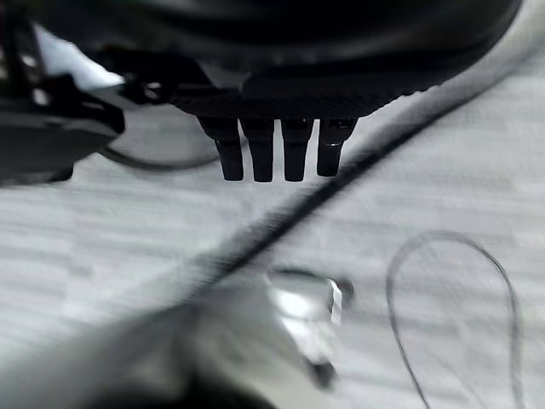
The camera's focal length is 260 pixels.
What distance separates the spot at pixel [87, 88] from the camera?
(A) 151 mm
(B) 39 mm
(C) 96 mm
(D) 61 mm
(D) 61 mm
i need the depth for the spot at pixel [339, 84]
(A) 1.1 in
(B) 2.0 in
(B) 2.0 in
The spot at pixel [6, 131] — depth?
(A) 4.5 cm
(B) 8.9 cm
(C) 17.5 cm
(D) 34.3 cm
(B) 8.9 cm
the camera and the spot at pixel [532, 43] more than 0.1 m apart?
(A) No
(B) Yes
(B) Yes
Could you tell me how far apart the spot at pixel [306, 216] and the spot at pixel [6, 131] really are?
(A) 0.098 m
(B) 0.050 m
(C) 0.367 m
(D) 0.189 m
(C) 0.367 m
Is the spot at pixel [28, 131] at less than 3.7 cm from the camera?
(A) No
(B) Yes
(A) No
